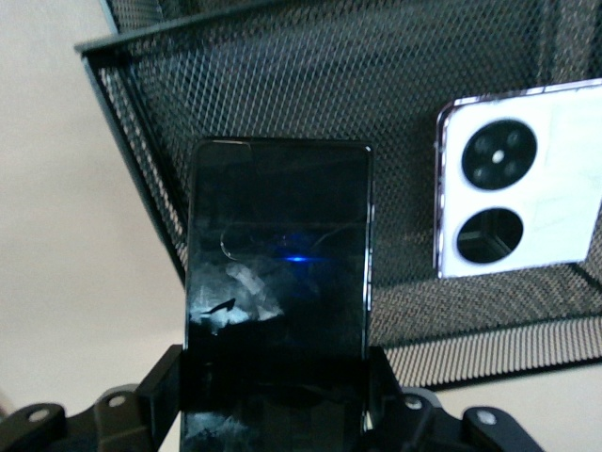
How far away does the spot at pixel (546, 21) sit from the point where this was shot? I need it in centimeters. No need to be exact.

25

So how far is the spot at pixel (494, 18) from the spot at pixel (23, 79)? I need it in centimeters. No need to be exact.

34

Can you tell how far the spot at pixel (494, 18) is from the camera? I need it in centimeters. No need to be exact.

25

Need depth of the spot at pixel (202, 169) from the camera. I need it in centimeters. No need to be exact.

14

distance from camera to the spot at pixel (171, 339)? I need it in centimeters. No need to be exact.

39

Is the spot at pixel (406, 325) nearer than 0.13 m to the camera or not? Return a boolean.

False

